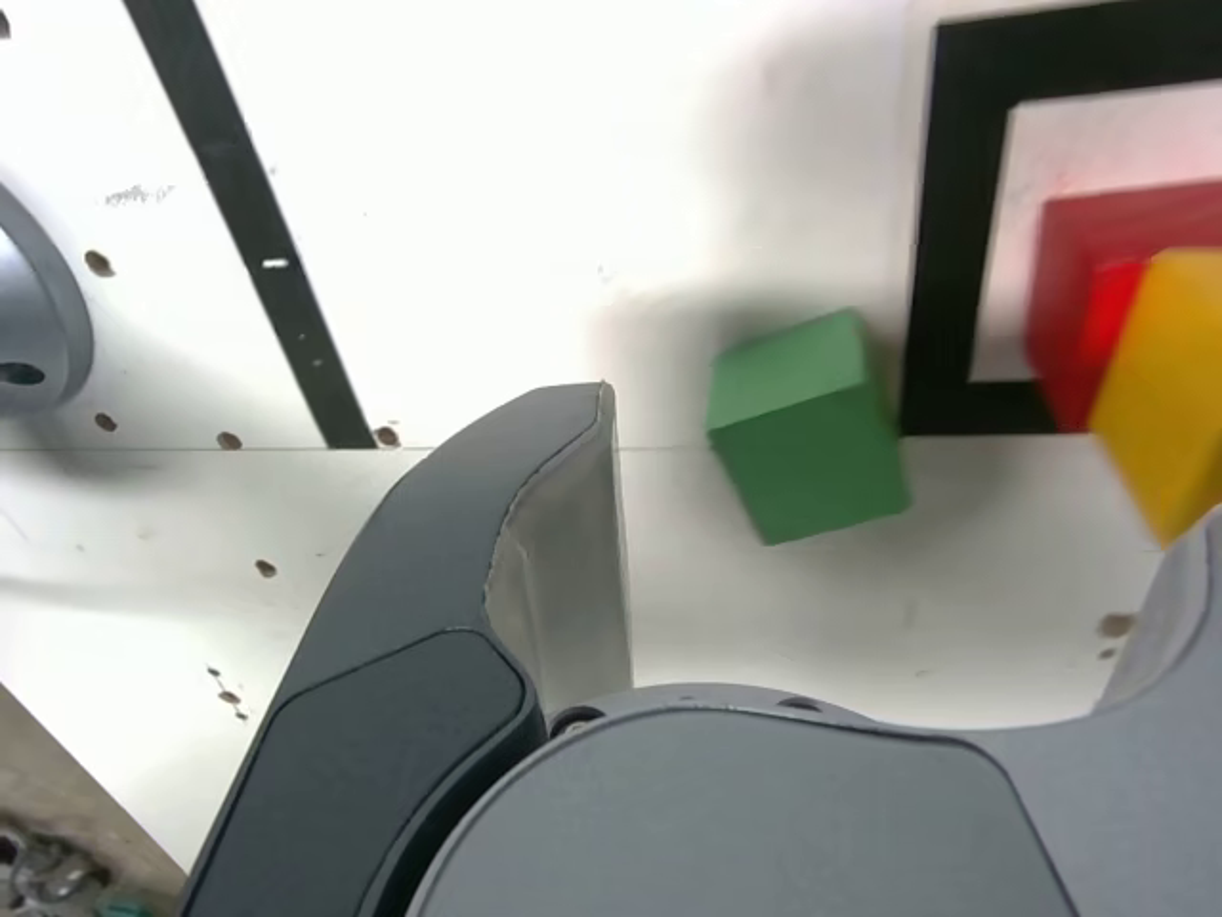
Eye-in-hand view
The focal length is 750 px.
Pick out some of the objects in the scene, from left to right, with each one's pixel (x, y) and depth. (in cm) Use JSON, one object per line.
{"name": "green cube", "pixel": [799, 423], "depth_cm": 17.4}
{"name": "red cube", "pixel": [1093, 253], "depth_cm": 14.6}
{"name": "yellow block", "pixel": [1158, 409], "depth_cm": 13.2}

